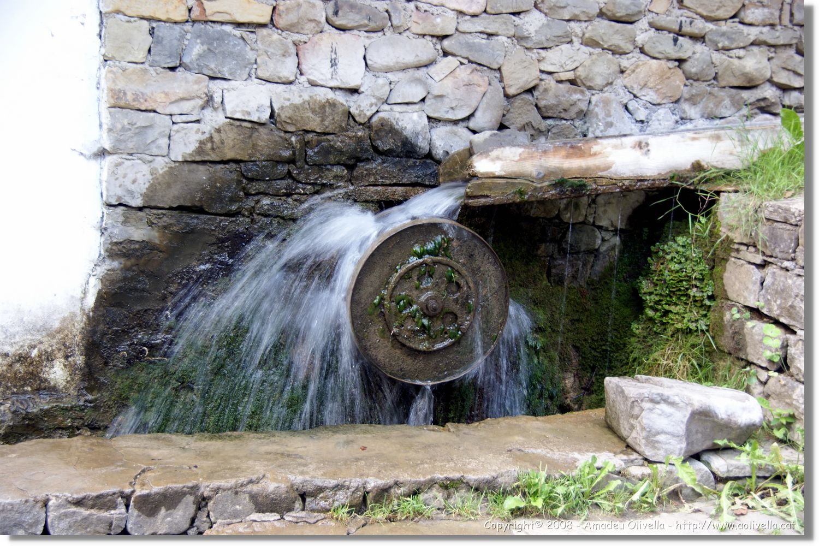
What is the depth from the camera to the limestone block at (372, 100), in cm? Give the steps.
Opposite edges: (387, 79), (353, 118)
True size parallel to the image plane ≈ 21.3 cm
Size in the image = √((387 − 353)² + (118 − 79)²) = 52 px
Focal length ≈ 1180 px
Depth = focal length × true size / size in the image = 1180 × 21.3 / 52 = 483.3 cm
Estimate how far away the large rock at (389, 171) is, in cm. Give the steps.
Opposite edges: (352, 172), (438, 172)
True size parallel to the image plane ≈ 31.7 cm
Size in the image = 438 − 352 = 86 px
Depth = focal length × true size / size in the image = 1180 × 31.7 / 86 = 435.0 cm
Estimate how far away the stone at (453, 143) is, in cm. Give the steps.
Opposite edges: (430, 135), (473, 135)
True size parallel to the image plane ≈ 15.6 cm
Size in the image = 473 − 430 = 43 px
Depth = focal length × true size / size in the image = 1180 × 15.6 / 43 = 428.1 cm
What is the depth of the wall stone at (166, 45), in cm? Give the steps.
Opposite edges: (170, 24), (163, 67)
True size parallel to the image plane ≈ 18.0 cm
Size in the image = √((170 − 163)² + (67 − 24)²) = 44 px
Depth = focal length × true size / size in the image = 1180 × 18.0 / 44 = 482.7 cm
